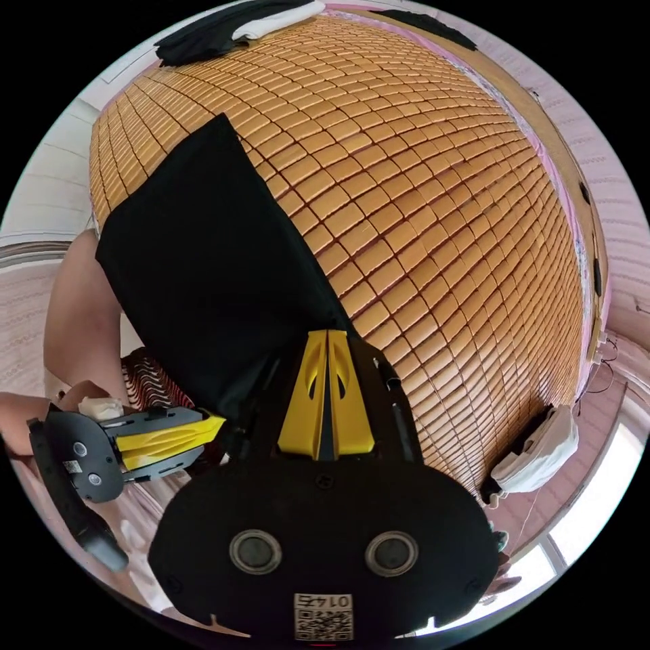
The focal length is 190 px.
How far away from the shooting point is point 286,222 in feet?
0.46

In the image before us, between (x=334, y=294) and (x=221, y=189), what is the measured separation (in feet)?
0.47

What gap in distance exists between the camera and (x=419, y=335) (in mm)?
171

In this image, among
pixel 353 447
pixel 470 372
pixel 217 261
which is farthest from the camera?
pixel 470 372

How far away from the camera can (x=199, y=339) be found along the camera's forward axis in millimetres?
157

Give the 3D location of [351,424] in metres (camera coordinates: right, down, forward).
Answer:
(0.009, 0.035, 0.065)

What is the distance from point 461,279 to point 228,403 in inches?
10.75

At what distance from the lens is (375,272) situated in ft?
0.52

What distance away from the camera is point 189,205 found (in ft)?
0.42

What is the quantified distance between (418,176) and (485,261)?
0.12m

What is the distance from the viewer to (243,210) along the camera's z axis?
0.443 feet

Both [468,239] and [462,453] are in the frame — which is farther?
[462,453]

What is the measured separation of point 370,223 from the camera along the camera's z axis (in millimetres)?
148

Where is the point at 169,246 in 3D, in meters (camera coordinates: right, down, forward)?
(-0.151, -0.081, 0.135)

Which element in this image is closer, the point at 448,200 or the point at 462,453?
the point at 448,200

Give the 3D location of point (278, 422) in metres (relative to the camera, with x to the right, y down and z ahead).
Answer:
(-0.018, 0.034, 0.065)

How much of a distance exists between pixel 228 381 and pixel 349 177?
0.22m

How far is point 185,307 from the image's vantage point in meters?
0.15

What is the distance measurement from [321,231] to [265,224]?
0.05 m

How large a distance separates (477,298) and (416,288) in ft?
0.27

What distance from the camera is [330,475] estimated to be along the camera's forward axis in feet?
0.15

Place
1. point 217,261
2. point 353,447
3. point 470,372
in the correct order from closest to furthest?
point 353,447 → point 217,261 → point 470,372

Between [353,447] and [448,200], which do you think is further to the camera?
[448,200]
